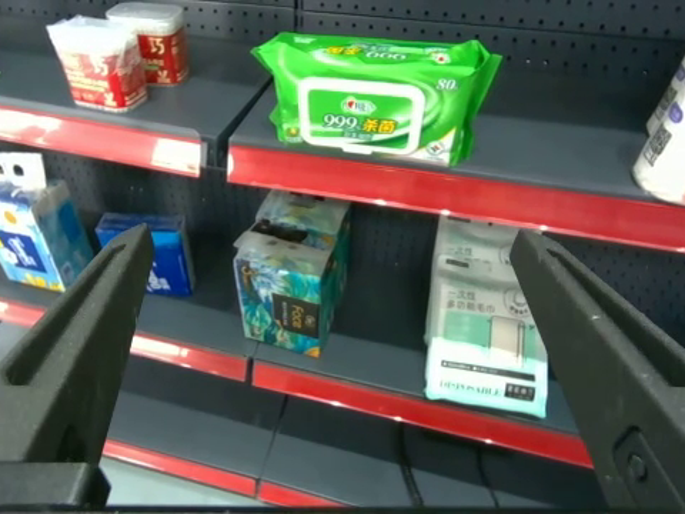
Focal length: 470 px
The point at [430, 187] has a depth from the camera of 47.3 cm.
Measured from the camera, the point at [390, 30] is 66.9 cm away.
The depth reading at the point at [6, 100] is 51.2 cm.
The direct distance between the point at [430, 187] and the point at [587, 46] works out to 35.2 cm.
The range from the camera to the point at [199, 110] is 52.7 cm.
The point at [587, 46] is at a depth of 64.3 cm.
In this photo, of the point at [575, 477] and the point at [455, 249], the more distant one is the point at [575, 477].
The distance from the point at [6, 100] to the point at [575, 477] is 120.9 cm.
